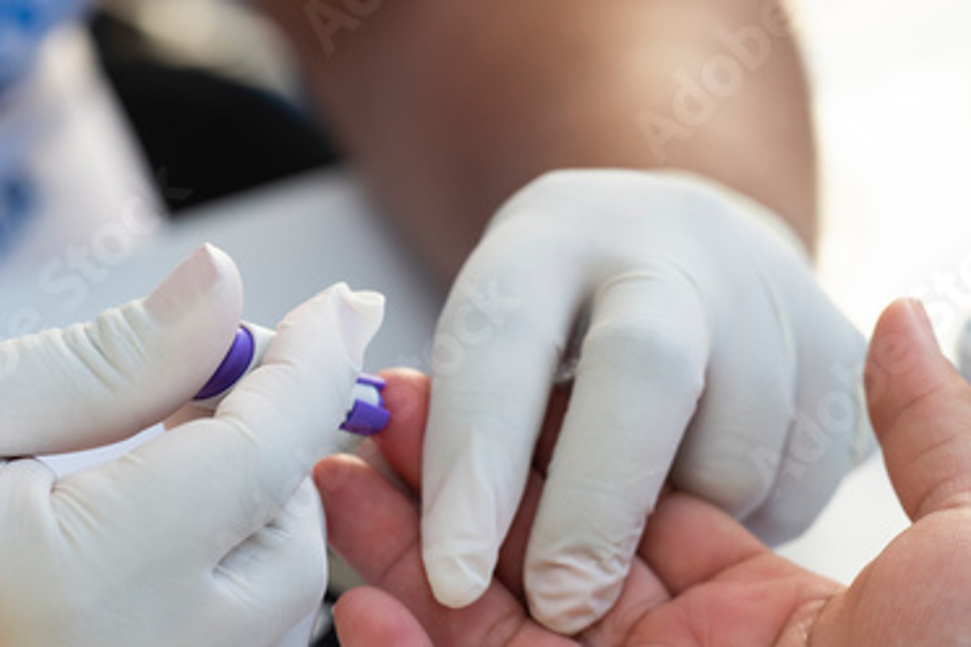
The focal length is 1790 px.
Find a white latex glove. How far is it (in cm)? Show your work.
Location: (643, 379)
Edges: (424, 525), (805, 259)
Apparent size = √((805 - 424)² + (525 - 259)²) = 465 px
Physical size ≈ 8.7 cm
Depth = focal length · physical size / apparent size = 1790 · 8.7 / 465 = 33.5 cm
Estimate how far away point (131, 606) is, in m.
0.279
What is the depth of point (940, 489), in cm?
30.5
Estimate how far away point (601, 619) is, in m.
0.327
